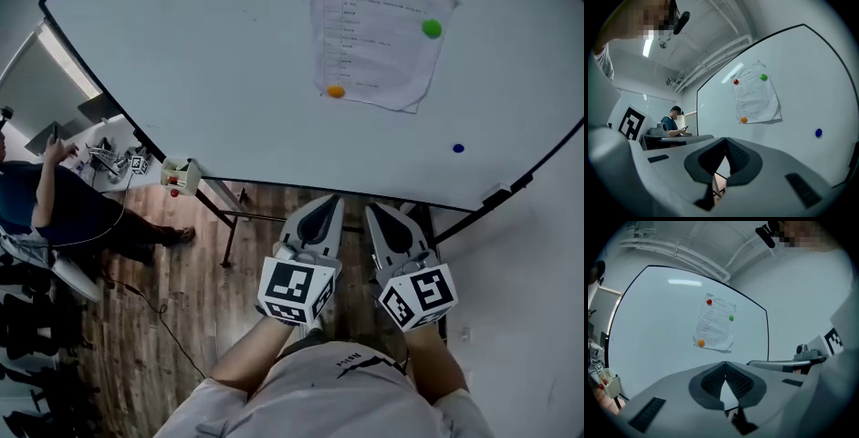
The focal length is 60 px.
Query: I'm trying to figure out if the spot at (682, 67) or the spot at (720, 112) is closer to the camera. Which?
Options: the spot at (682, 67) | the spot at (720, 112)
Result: the spot at (720, 112)
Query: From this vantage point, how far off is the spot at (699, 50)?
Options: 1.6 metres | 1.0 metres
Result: 1.6 metres
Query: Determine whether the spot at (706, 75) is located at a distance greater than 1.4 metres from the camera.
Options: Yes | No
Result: Yes
